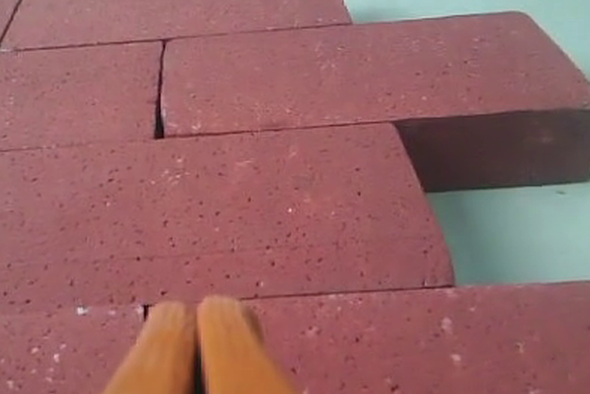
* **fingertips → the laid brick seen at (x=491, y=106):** 318 mm
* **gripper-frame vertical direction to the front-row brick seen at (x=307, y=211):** down
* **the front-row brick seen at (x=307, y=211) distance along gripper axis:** 204 mm
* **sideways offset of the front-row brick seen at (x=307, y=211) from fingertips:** 50 mm to the right
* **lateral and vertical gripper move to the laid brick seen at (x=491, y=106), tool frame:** 156 mm to the right; 39 mm down
